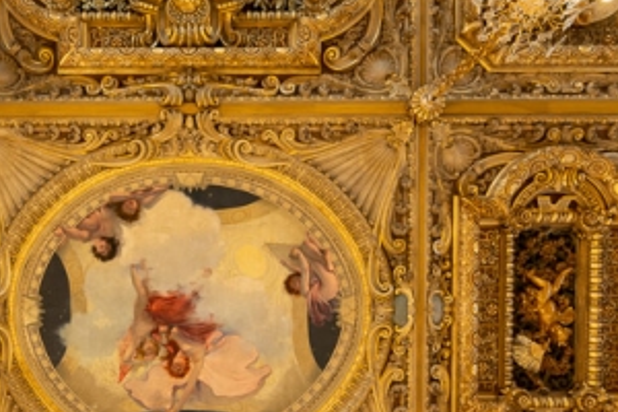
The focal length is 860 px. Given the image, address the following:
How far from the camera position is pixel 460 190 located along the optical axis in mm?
9454

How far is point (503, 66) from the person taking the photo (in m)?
9.52

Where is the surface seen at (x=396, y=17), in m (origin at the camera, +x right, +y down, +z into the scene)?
(0.89, -1.97, 9.58)

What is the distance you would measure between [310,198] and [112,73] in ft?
8.17

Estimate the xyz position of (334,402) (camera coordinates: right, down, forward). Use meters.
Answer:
(0.28, 2.15, 9.36)

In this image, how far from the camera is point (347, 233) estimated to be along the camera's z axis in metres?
9.40

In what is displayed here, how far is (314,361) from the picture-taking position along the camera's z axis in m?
9.38

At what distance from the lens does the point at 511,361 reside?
964cm

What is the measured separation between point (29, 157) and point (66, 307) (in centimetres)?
167

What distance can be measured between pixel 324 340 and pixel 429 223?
66.4 inches

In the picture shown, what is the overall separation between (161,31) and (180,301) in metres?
2.86

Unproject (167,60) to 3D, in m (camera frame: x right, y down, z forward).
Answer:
(-1.49, -1.51, 9.12)

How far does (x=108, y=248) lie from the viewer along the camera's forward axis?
9.13 meters

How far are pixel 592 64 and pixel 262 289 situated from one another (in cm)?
413

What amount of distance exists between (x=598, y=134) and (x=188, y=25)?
4.47 meters

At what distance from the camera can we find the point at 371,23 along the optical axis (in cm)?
953

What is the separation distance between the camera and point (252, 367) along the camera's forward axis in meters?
9.29

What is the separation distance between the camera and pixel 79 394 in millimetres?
9083
